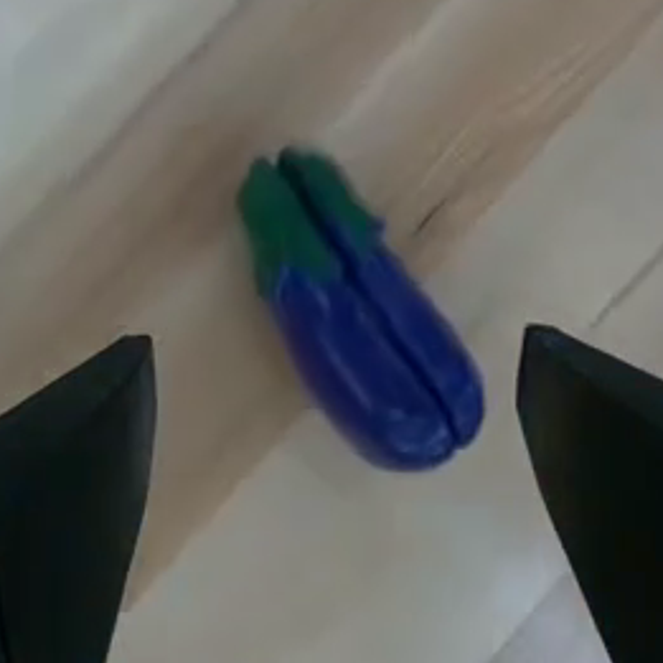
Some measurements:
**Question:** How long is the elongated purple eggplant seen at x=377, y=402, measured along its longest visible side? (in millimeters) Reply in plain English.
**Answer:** The true length of the elongated purple eggplant seen at x=377, y=402, not its pixel size, is 67 mm.

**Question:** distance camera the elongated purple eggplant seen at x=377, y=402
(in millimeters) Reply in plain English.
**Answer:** The elongated purple eggplant seen at x=377, y=402 has a depth from the camera of 169 mm.

